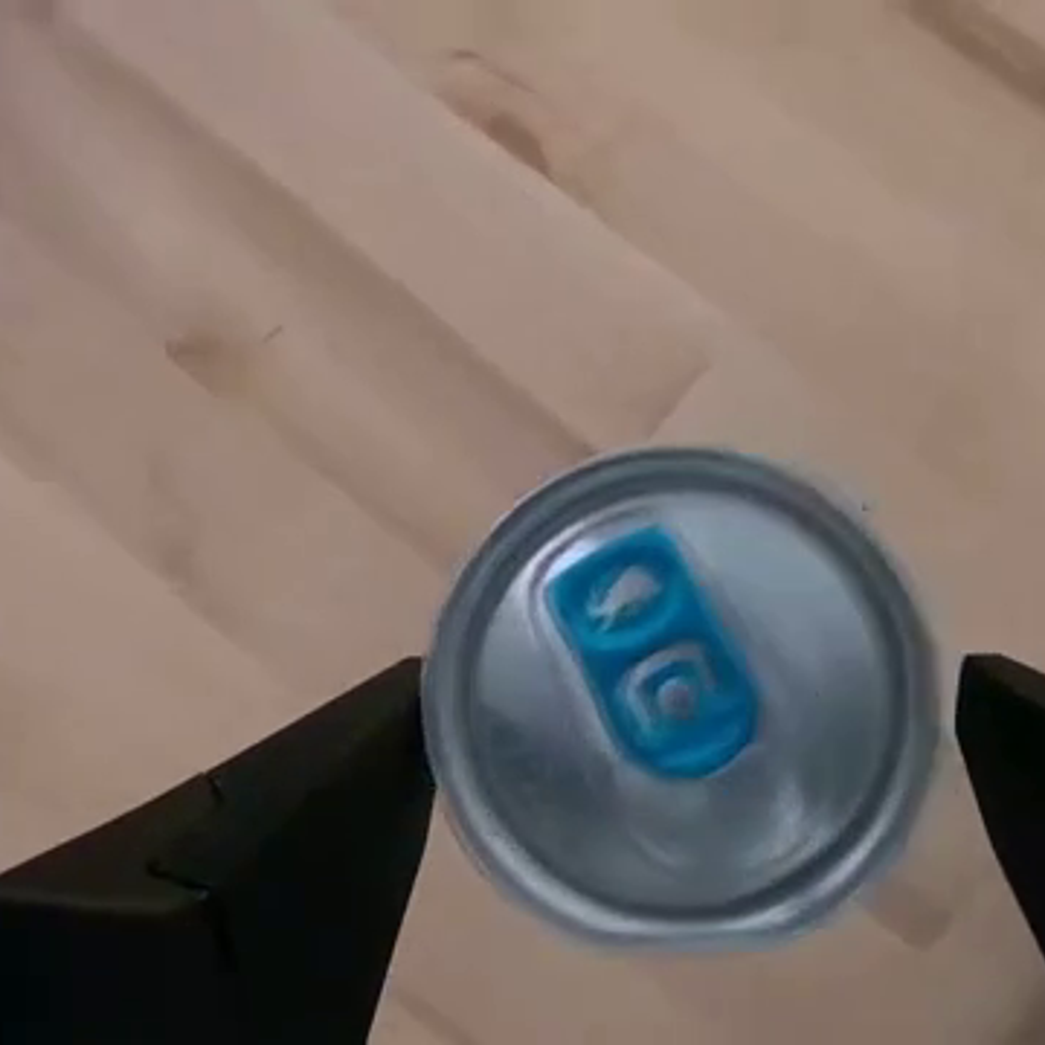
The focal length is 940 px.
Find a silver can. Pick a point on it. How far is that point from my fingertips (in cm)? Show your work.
Where the fingertips would meet: at (712, 687), depth ≈ 10.9 cm
Silver can: at (683, 721), depth ≈ 9.2 cm
Ahead = object depth − fingertip depth = 9.2 − 10.9 = -1.7 cm
Right of the fingertips ≈ -0.4 cm
Down from the fingertips ≈ 0.0 cm
Distance = √(ahead² + right² + down²) = √((-1.7)² + (-0.4)² + 0.0²) = 1.7 cm
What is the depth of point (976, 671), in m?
0.104
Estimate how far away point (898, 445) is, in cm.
22.3
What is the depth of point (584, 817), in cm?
9.2
